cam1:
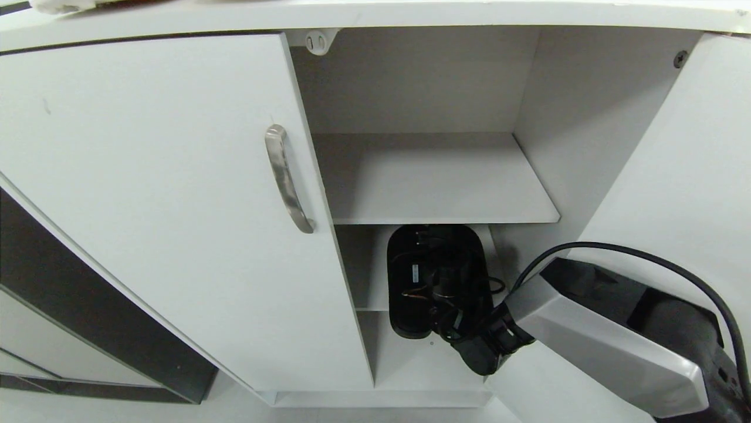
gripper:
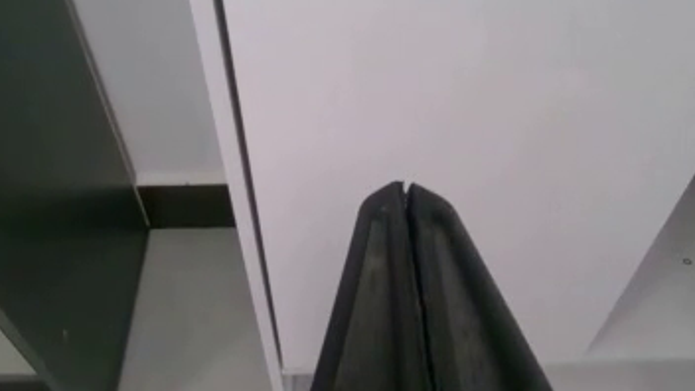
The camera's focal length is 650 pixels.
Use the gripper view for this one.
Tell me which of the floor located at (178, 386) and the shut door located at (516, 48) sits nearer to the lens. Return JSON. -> {"answer": "shut door"}
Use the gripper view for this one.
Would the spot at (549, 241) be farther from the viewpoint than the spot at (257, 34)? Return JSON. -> {"answer": true}
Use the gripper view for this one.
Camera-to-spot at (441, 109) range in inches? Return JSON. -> {"answer_in": 9.7}
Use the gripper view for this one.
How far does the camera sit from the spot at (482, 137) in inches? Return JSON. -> {"answer_in": 10.2}
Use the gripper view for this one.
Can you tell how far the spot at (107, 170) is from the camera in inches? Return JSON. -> {"answer_in": 19.6}
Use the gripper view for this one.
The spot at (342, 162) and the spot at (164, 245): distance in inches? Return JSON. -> {"answer_in": 14.0}
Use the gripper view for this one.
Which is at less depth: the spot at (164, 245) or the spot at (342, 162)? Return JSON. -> {"answer": "spot at (342, 162)"}
